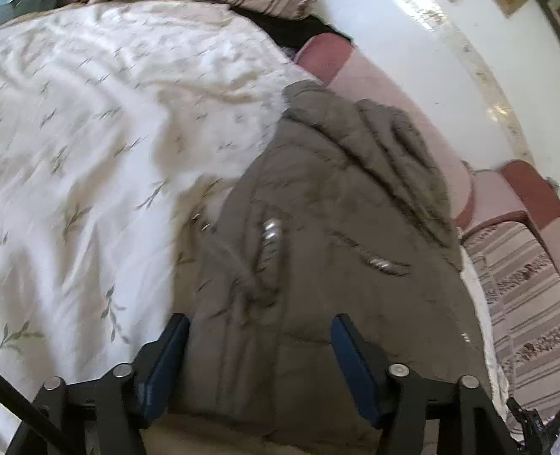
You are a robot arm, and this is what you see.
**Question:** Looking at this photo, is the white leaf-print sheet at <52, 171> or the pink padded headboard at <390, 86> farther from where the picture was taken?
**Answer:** The pink padded headboard.

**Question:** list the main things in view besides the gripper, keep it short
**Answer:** dark grey-brown cloth item, white leaf-print sheet, pink padded headboard, patterned fabric at right

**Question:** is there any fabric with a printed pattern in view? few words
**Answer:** yes, leaf-print fabric

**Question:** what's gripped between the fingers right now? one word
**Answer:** nothing

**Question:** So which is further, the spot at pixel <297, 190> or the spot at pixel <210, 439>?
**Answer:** The spot at pixel <297, 190>.

